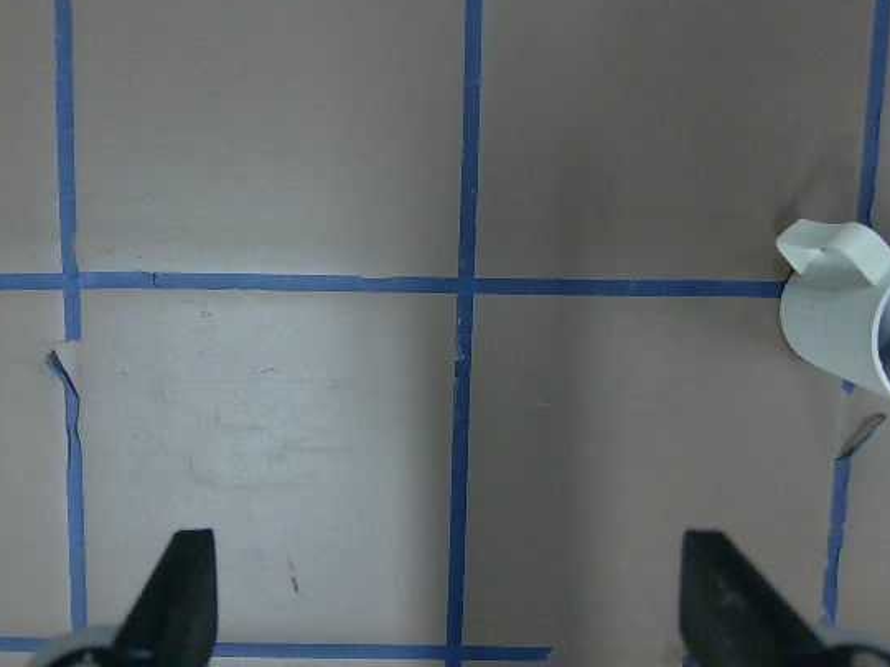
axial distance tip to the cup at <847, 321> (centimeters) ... 23.4
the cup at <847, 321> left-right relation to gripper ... right
